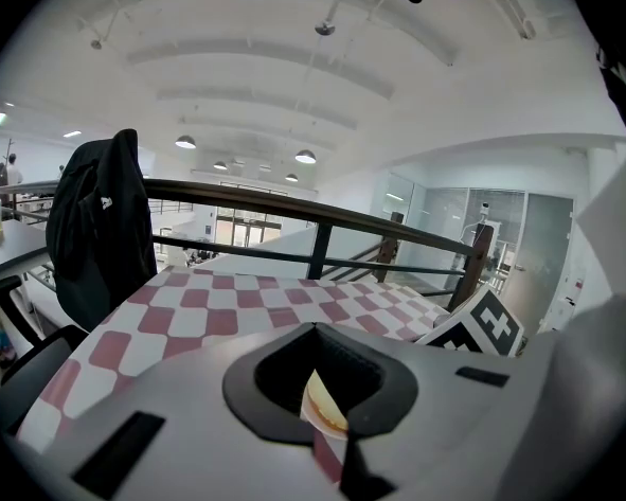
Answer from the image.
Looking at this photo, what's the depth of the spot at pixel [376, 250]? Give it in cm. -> roughly 234.6 cm
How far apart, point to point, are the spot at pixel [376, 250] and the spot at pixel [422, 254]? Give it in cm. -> roughly 219.8 cm
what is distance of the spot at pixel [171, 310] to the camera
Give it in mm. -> roughly 262 mm
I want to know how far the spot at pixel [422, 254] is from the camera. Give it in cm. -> roughly 360.6 cm
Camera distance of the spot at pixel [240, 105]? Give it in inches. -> roughly 113.0 in
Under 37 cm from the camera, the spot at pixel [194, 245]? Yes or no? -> no
